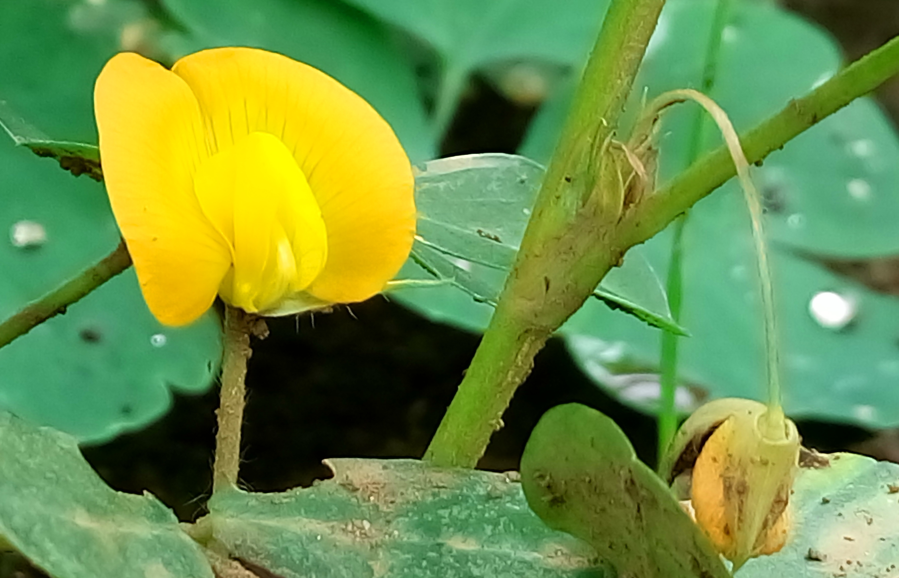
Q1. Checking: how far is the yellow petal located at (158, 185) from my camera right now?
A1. roughly 0.068 m

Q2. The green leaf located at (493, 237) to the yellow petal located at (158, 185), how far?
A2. roughly 0.019 m

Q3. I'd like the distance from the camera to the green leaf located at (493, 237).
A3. roughly 0.080 m

